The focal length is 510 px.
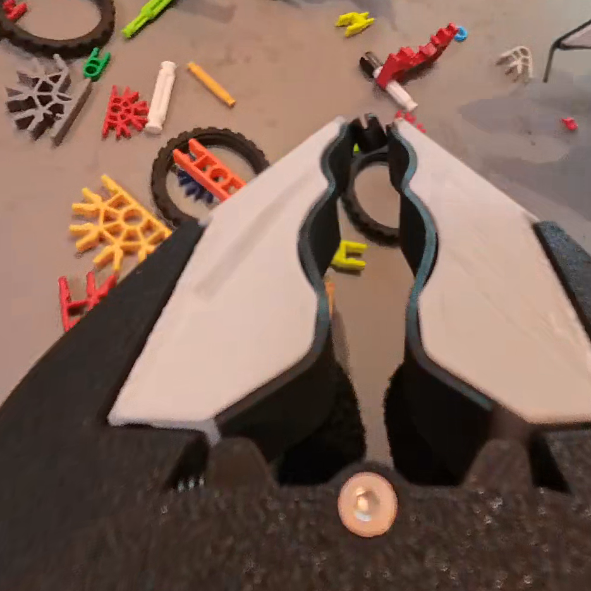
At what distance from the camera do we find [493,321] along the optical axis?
75 mm

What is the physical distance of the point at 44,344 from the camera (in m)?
0.176

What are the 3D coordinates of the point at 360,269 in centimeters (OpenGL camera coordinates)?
(2.7, 1.2, -20.3)

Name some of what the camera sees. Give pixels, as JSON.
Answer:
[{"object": "yellow clip", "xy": [349, 255]}, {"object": "black tyre ring", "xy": [364, 202]}]

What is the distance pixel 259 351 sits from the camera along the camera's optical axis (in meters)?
0.077

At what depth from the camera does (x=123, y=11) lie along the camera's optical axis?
0.699 ft

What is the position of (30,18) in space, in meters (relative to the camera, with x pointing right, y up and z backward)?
(-0.105, 0.113, -0.203)

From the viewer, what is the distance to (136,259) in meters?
0.186

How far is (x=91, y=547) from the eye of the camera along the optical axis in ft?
0.192

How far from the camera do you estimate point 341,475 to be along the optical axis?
0.183 m

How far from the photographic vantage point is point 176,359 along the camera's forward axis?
0.077m
